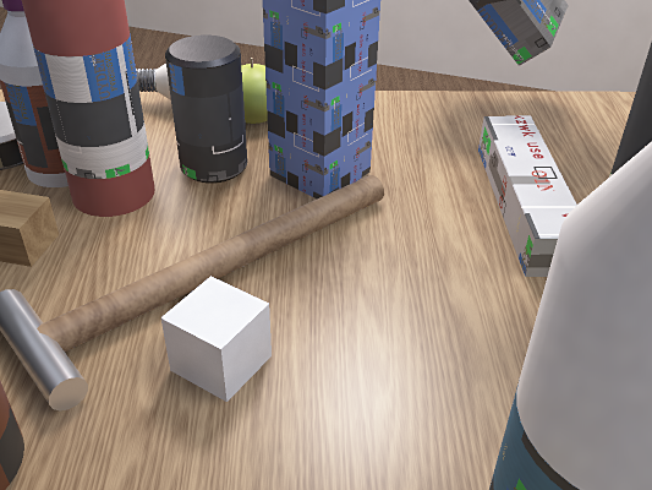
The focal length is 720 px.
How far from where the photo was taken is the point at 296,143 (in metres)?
0.65

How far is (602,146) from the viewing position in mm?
751

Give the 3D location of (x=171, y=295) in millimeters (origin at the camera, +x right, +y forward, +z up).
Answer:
(-117, 542, -38)

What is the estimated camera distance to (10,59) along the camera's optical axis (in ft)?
1.98

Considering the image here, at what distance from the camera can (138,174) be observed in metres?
0.64

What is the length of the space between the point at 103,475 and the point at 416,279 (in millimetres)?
279

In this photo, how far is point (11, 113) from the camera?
2.104ft

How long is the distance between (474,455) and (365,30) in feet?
1.15

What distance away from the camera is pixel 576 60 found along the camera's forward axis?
2710 millimetres

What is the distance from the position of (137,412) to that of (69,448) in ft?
0.16

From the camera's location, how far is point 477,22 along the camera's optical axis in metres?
2.75

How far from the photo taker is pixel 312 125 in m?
0.62

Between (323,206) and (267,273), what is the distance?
8.0 cm

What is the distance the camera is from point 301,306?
553 mm

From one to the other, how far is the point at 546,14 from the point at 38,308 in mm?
561

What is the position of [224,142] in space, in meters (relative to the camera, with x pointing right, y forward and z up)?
(-0.093, 0.661, 0.094)

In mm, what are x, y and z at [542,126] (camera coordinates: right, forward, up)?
(233, 783, 127)
